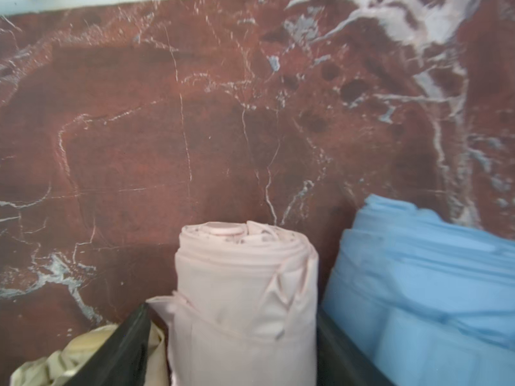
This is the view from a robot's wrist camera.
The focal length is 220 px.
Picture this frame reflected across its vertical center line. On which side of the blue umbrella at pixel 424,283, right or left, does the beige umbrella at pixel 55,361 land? Right
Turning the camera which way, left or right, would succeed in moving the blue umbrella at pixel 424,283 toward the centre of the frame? Right
